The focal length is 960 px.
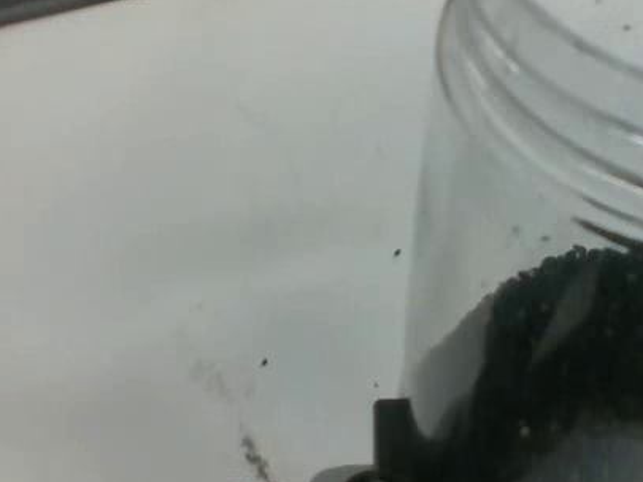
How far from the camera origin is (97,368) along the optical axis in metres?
0.378

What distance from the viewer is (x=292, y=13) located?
47.6 cm

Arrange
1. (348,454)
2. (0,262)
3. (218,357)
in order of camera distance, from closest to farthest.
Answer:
(348,454) → (218,357) → (0,262)

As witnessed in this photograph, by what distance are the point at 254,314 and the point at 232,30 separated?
167 millimetres

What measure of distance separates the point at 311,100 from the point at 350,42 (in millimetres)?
39

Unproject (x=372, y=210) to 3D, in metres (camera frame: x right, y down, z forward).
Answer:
(0.021, -0.013, 0.397)

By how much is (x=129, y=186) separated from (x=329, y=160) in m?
0.090

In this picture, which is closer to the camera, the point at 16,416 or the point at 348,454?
the point at 348,454

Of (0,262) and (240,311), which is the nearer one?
(240,311)

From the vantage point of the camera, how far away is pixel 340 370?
354 millimetres

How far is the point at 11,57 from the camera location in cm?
49.9

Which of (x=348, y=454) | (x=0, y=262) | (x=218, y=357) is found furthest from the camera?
(x=0, y=262)

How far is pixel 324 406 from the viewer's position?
13.62 inches

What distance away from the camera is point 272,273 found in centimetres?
38.8

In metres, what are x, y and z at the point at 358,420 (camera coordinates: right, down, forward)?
(0.013, 0.065, 0.340)

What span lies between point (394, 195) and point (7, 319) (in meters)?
0.166

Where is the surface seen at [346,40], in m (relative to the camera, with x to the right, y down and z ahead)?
(0.012, -0.095, 0.459)

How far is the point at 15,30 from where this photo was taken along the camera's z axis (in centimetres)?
51.0

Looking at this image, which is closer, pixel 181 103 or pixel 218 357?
pixel 218 357

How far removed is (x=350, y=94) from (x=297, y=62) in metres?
0.035

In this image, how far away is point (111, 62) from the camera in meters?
0.483

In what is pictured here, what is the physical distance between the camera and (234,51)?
1.541 ft

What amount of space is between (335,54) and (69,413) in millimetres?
203
